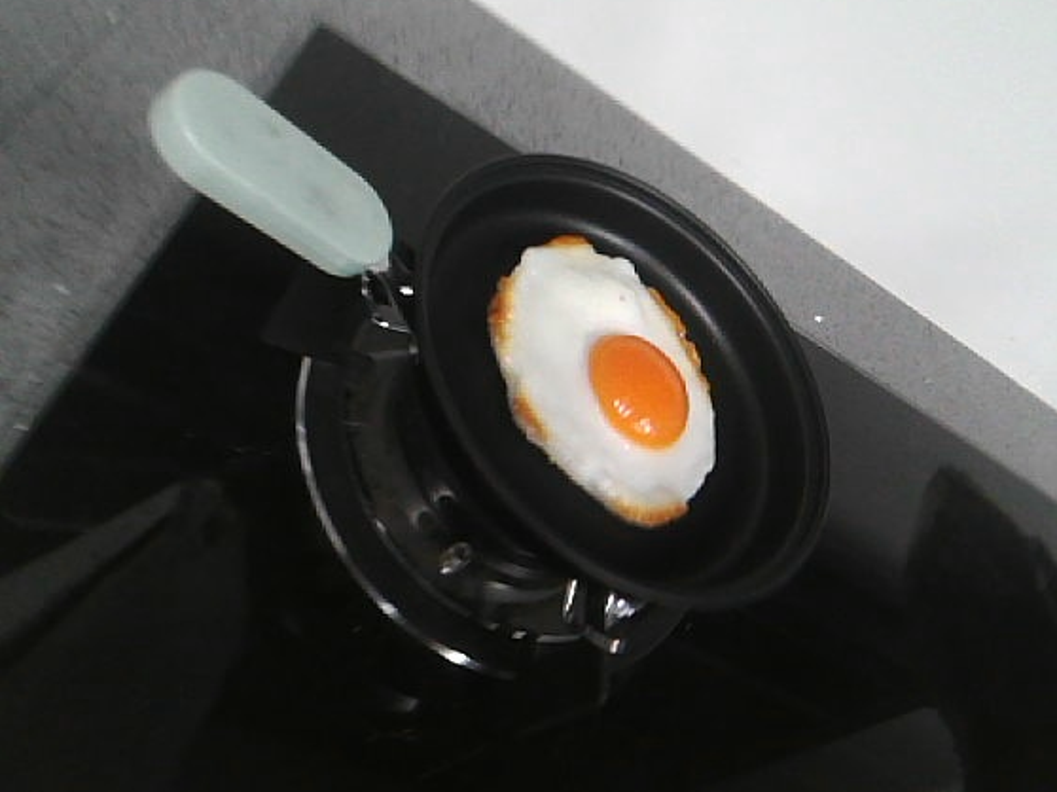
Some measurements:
Q1. which is bigger, the egg or the pale green handle, in real life?
A1. egg

Q2. Can you tell me if the pale green handle is right or left of the egg in this shot?
A2. left

Q3. Tell me whether the pale green handle needs to go down or up in the image to reach the egg.
A3. down

